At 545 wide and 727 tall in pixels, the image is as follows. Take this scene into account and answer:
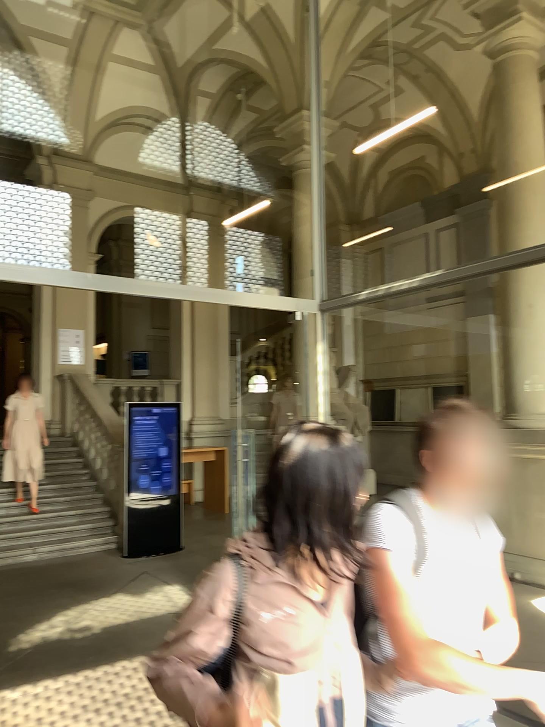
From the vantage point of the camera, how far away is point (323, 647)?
4.37 ft

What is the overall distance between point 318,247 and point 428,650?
9.17ft

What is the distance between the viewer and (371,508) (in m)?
1.66

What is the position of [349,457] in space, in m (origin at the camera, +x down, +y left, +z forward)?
(0.22, -0.17, 1.33)

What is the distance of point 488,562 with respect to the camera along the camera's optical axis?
163 centimetres

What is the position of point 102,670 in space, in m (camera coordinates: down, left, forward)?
(2.04, 1.10, 3.93)

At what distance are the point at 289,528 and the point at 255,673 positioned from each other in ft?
1.06

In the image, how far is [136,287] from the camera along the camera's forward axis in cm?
309

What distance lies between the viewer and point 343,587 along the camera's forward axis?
1346 millimetres

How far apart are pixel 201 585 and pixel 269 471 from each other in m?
0.28

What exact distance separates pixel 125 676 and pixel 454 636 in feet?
9.78

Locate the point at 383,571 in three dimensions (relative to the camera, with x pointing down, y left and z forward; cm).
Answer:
(49, -25, 137)

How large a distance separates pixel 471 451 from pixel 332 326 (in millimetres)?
2302

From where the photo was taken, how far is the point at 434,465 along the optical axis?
61.6 inches

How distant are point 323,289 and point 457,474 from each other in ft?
7.77

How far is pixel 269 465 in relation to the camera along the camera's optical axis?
4.46 feet

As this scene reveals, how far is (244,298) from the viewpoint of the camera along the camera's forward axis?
361cm

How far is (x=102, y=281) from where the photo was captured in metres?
3.04
